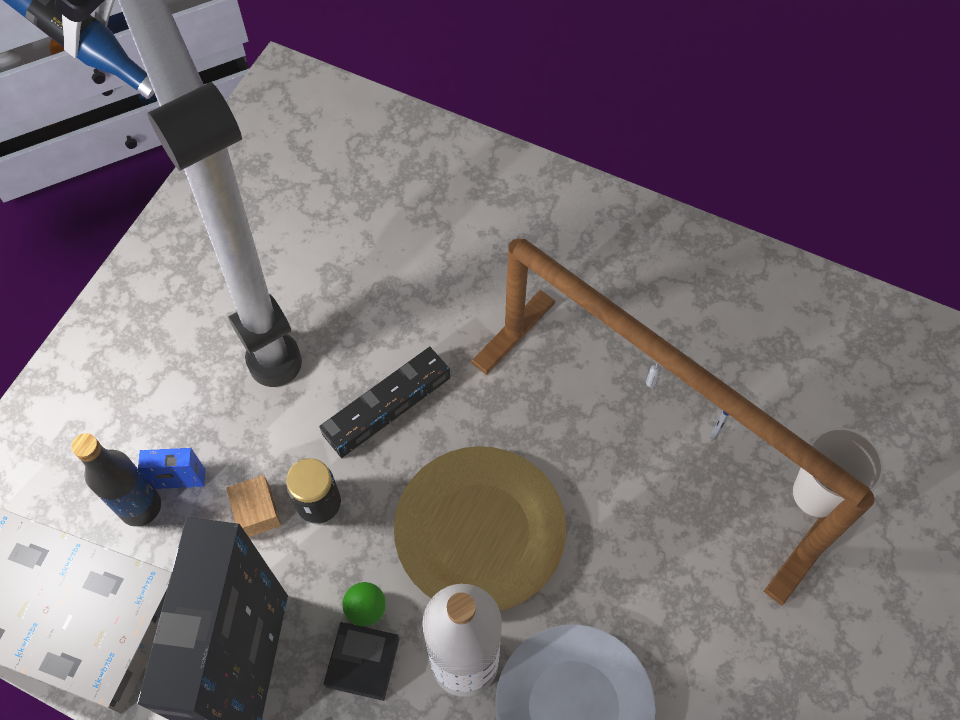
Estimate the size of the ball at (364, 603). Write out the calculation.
Actual span ≈ 5.4 cm
Opposite edges: (364, 582), (364, 625)
Apparent span = 625 − 582 = 43 px
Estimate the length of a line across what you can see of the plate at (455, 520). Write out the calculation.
Actual span ≈ 23.3 cm
Opposite edges: (396, 510), (564, 541)
Apparent span = √((564 − 396)² + (541 − 510)²) = 171 px
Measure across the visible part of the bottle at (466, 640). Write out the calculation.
Actual span ≈ 8.2 cm
Opposite edges: (425, 640), (500, 640)
Apparent span = 500 − 425 = 75 px
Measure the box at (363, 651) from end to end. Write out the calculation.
Actual span ≈ 8.2 cm
Opposite edges: (353, 693), (369, 628)
Apparent span = √((369 − 353)² + (693 − 628)²) = 67 px
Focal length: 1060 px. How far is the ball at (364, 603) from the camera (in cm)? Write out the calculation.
Depth = focal length × actual span / apparent span = 1060 × 5.4 / 43 = 133.1 cm
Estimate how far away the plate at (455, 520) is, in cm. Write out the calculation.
Depth = focal length × actual span / apparent span = 1060 × 23.3 / 171 = 144.4 cm
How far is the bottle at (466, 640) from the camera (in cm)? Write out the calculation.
Depth = focal length × actual span / apparent span = 1060 × 8.2 / 75 = 115.9 cm
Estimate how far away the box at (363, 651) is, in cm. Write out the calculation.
Depth = focal length × actual span / apparent span = 1060 × 8.2 / 67 = 129.7 cm
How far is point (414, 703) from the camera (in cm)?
136.1
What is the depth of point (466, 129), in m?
1.76
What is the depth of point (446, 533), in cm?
145.6
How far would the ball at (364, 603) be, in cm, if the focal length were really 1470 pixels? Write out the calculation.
Depth = focal length × actual span / apparent span = 1470 × 5.4 / 43 = 184.6 cm
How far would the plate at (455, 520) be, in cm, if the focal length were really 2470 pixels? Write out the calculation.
Depth = focal length × actual span / apparent span = 2470 × 23.3 / 171 = 336.6 cm
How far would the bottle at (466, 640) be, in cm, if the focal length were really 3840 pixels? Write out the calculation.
Depth = focal length × actual span / apparent span = 3840 × 8.2 / 75 = 419.8 cm
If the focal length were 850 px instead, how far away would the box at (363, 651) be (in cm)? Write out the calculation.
Depth = focal length × actual span / apparent span = 850 × 8.2 / 67 = 104.0 cm
